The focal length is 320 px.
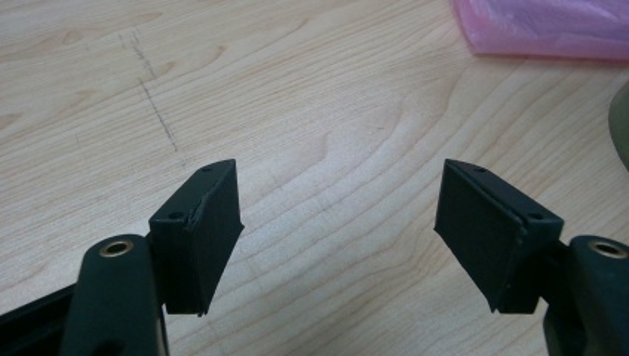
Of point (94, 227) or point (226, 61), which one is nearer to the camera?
point (94, 227)

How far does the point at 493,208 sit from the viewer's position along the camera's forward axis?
0.076m

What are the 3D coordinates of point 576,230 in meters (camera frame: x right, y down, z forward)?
(0.119, 0.024, 0.145)

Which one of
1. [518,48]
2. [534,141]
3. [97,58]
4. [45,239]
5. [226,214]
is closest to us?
[226,214]

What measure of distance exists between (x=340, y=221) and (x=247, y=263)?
4.3cm

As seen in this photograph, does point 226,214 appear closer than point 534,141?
Yes

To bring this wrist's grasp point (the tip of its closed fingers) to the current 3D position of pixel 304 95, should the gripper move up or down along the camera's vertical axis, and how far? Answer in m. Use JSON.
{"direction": "up", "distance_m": 0.049}

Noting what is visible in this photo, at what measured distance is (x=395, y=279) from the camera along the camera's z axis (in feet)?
0.426

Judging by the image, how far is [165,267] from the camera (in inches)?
2.87

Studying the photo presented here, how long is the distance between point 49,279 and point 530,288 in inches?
6.32

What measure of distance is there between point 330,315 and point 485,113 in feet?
0.466

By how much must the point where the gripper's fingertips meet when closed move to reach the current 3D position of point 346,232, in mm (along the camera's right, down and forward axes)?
(4, 21, 28)

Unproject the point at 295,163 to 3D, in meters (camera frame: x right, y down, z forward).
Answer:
(-0.009, -0.007, 0.158)

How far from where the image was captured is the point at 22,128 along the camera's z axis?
0.163m

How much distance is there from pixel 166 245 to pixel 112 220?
0.284ft

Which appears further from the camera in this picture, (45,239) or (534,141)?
(534,141)

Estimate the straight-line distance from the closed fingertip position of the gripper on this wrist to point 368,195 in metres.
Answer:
0.042

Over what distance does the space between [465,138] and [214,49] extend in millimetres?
160

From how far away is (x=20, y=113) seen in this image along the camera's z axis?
169mm

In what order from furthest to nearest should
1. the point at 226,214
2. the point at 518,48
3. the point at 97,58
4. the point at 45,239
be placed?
the point at 518,48 > the point at 97,58 > the point at 45,239 > the point at 226,214

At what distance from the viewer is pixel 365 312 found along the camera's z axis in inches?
4.83

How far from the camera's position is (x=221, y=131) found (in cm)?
16.8

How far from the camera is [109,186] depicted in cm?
14.7

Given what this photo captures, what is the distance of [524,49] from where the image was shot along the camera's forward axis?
0.714 ft

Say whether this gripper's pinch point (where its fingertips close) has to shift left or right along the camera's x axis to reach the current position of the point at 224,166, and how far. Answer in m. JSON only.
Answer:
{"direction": "left", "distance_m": 0.037}

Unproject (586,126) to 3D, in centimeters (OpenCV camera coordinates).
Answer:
(15.5, -2.9, 18.1)

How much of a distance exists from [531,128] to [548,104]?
0.027m
